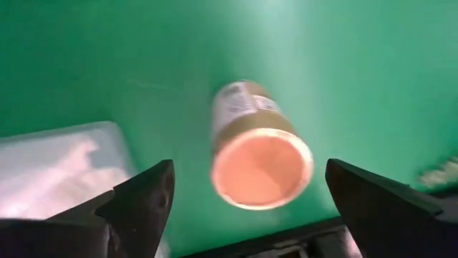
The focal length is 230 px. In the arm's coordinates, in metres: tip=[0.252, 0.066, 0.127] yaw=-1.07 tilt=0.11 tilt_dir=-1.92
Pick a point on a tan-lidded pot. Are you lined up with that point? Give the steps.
Tan-lidded pot: at (259, 152)
Spot straight below the gripper: (247, 140)
Gap right in the picture: about 0.008 m
Gap up in the picture: about -0.009 m
Picture right, in the arm's axes = (cos(yaw), sin(yaw)) = (cos(-1.07), sin(-1.07)) = (0.480, -0.877)
Picture up, in the arm's axes = (-sin(yaw), cos(yaw)) = (0.877, 0.480)
Move = gap right * picture right + gap up * picture up = 0.008 * (0.480, -0.877) + (-0.009) * (0.877, 0.480) = (-0.004, -0.011) m
Goal = tip + move = (0.252, 0.066) + (-0.004, -0.011) = (0.248, 0.055) m
Length of the move = sqrt((-0.004)^2 + (-0.011)^2) = 0.012 m
Lined up (within 0.02 m)? 0.012 < 0.02, so yes
